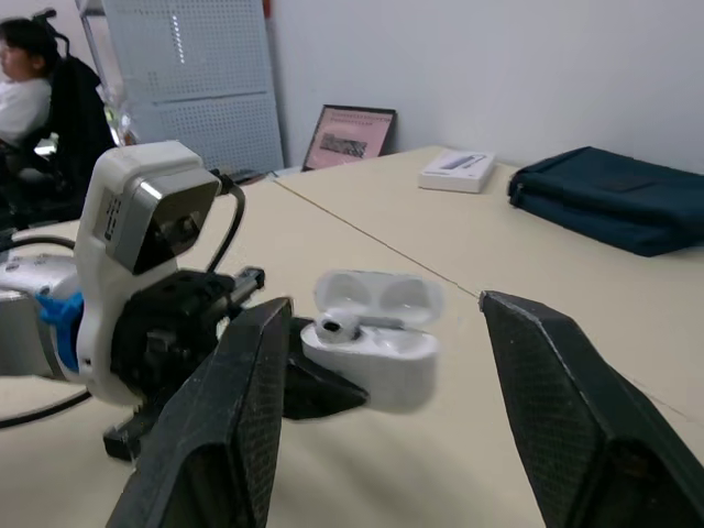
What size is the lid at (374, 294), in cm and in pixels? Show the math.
Actual size ≈ 4.2 cm
Edges: (317, 284), (444, 306)
Apparent size = √((444 − 317)² + (306 − 284)²) = 129 px
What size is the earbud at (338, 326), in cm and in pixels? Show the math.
Actual size ≈ 1.5 cm
Edges: (316, 326), (359, 326)
Apparent size = 359 − 316 = 43 px
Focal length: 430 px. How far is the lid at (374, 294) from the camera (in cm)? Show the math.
Depth = focal length × actual size ÷ apparent size = 430 × 4.2 ÷ 129 = 14.0 cm
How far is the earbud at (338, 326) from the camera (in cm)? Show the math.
Depth = focal length × actual size ÷ apparent size = 430 × 1.5 ÷ 43 = 15.0 cm
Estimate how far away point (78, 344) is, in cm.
18.8
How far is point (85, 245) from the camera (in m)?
0.17
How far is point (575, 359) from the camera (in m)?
0.07
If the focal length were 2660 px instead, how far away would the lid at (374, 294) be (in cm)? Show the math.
Depth = focal length × actual size ÷ apparent size = 2660 × 4.2 ÷ 129 = 86.6 cm
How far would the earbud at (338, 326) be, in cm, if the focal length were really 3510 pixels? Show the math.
Depth = focal length × actual size ÷ apparent size = 3510 × 1.5 ÷ 43 = 122.4 cm
